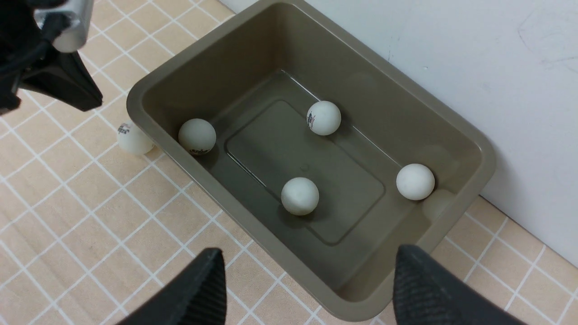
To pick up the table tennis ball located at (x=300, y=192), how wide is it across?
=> 0.040m
